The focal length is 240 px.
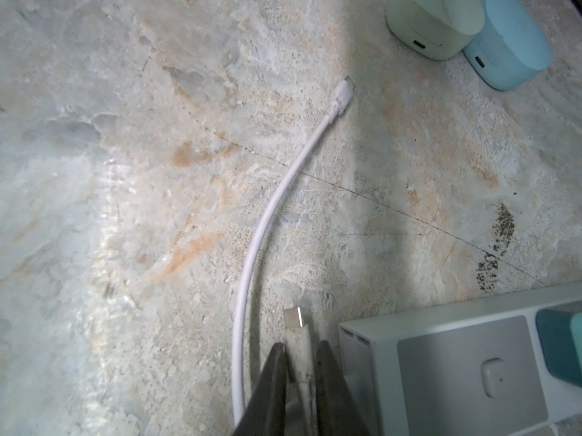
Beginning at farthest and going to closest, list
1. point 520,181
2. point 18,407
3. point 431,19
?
point 520,181, point 431,19, point 18,407

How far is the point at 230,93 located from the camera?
0.127 m

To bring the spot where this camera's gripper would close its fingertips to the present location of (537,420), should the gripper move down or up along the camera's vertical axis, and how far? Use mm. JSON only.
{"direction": "down", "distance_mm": 29}

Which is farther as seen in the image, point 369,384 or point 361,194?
point 361,194

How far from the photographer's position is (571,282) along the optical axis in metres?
0.155

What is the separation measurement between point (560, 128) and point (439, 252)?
16.1cm

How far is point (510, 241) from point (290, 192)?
0.476 ft

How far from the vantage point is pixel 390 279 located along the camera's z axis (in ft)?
0.424

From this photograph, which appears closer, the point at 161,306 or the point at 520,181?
the point at 161,306

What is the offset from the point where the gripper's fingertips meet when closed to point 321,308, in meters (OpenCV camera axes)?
(0.013, -0.009, 0.023)

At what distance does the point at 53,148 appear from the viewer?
10.4cm

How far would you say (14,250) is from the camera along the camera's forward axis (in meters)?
0.095

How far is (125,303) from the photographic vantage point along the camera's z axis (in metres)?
0.101

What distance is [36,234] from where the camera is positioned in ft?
0.321

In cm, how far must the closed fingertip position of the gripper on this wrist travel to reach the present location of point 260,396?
2.8

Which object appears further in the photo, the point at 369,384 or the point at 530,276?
the point at 530,276

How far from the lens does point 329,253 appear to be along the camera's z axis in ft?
0.408

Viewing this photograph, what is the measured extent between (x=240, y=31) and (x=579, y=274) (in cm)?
26.3

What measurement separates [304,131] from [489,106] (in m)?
0.144

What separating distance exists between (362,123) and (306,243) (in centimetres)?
7.5

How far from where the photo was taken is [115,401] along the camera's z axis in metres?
0.094

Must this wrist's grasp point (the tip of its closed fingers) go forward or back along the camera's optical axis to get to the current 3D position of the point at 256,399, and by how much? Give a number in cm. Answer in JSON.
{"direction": "back", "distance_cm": 2.7}

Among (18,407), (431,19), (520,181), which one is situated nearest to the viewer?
(18,407)

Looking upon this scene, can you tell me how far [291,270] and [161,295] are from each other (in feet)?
0.187

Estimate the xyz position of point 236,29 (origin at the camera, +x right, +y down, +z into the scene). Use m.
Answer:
(-0.030, -0.097, 0.135)

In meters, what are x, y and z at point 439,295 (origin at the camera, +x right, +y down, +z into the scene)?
(0.082, 0.040, 0.135)

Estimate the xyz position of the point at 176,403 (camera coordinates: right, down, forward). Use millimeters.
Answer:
(-45, 69, 98)
